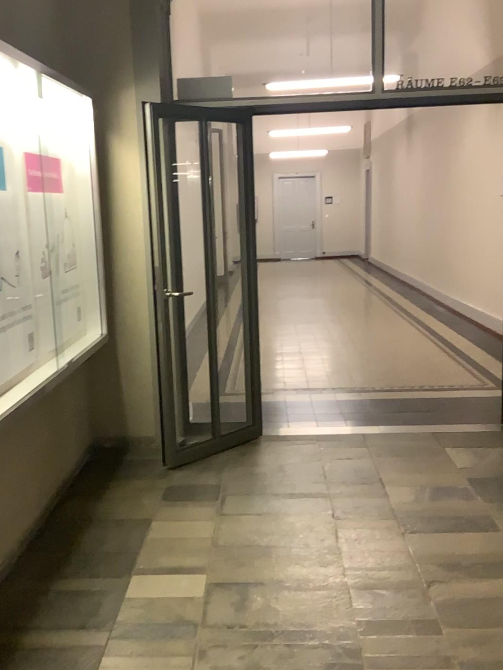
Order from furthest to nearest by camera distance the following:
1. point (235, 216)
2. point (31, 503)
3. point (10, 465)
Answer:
point (235, 216) > point (31, 503) > point (10, 465)

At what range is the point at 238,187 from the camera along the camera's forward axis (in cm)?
473

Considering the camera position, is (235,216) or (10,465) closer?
(10,465)

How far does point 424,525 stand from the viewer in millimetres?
3590

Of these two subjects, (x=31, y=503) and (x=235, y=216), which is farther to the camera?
(x=235, y=216)

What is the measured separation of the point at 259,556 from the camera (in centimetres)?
332

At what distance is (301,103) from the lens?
4.79 m

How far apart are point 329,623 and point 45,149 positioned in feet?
8.43

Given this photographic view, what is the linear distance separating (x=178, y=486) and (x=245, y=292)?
4.54 ft

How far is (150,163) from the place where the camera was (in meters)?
4.19

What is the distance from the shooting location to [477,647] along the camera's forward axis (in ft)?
8.56

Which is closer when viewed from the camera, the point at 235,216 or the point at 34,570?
the point at 34,570

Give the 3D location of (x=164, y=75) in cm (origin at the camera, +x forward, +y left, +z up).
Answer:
(455, 53, 159)

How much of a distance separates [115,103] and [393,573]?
3.13 metres

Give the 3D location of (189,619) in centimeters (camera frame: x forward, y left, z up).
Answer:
(283, 23, -107)

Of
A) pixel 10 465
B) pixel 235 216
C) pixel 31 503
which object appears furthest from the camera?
pixel 235 216

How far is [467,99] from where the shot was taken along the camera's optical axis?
466cm

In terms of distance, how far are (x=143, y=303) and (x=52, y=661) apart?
7.52ft

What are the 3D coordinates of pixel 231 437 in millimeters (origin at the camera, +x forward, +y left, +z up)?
(4899, 131, -667)

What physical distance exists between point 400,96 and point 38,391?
2940 mm

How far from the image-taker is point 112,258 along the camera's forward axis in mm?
4726

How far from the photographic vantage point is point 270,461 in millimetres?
4514

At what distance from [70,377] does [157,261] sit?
83cm
